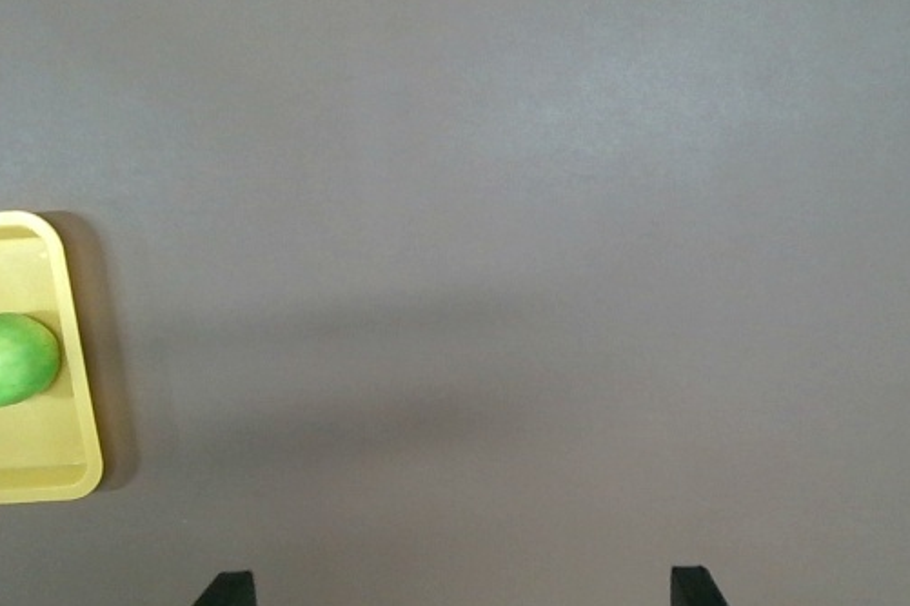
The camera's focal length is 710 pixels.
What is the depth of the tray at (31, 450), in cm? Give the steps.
Physical span ≈ 26.8 cm
Edges: (13, 211), (13, 501)
Span in the image = 501 - 211 = 290 px
Distance = focal length × physical span / span in the image = 710 × 26.8 / 290 = 65.6 cm
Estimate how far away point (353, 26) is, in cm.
58.6
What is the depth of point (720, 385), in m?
0.639
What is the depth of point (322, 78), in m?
0.594
